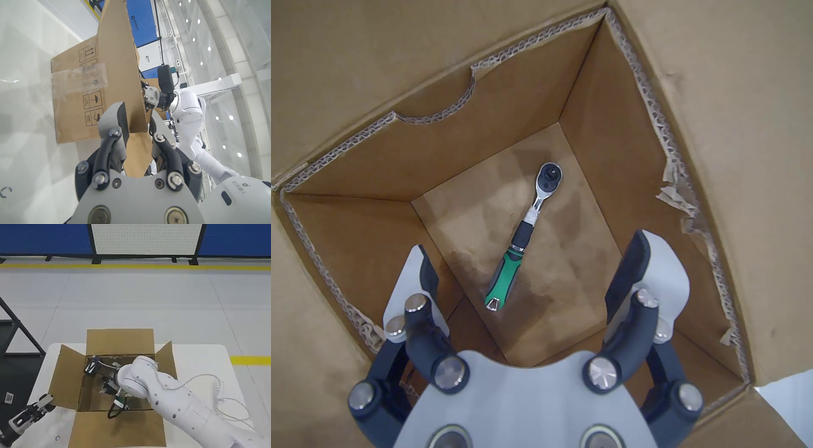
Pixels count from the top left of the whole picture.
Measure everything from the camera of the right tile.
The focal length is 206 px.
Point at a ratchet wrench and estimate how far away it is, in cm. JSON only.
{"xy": [522, 238], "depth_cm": 25.4}
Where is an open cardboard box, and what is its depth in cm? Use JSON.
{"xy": [525, 97], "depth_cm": 16.2}
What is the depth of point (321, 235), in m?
0.126
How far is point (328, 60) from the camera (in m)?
0.088
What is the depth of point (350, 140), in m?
0.113
